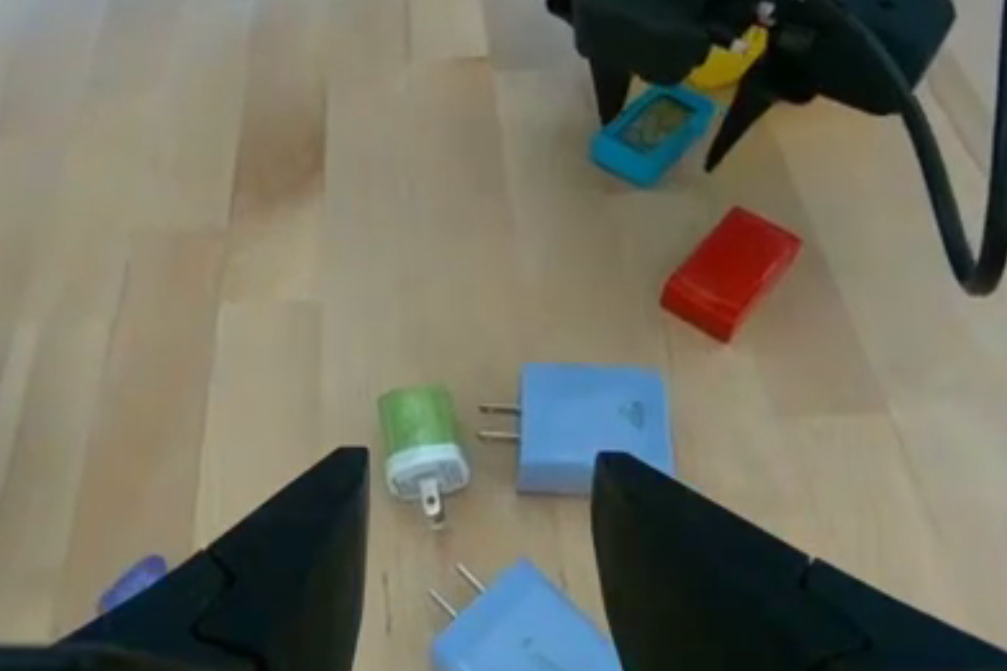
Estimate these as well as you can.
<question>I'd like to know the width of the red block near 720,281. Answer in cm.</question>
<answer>3.4</answer>
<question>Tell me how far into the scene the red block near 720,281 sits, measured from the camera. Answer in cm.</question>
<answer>35.8</answer>
